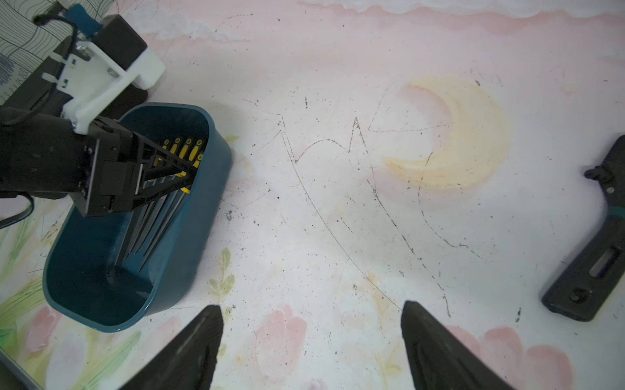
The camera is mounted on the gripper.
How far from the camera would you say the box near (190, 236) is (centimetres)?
around 25.0 centimetres
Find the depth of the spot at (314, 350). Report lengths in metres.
around 0.228 metres
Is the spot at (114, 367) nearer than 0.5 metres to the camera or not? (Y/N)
Y
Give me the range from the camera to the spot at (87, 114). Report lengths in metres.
around 0.174 metres
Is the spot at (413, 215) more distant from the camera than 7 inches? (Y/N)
Y
